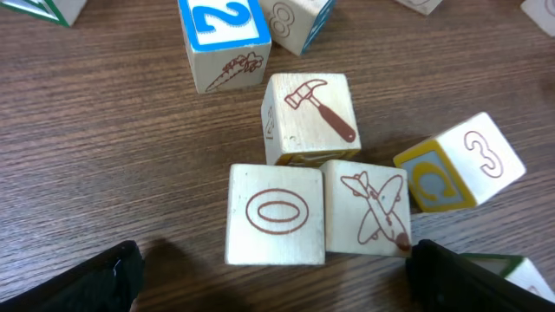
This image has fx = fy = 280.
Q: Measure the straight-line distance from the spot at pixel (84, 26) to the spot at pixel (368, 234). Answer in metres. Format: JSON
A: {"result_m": 0.150}
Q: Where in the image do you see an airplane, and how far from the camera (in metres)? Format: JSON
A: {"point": [372, 210], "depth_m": 0.097}
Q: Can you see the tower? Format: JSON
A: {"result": false}
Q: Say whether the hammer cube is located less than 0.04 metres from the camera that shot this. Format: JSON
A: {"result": false}
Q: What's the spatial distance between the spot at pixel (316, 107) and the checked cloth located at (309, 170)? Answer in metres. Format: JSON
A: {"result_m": null}
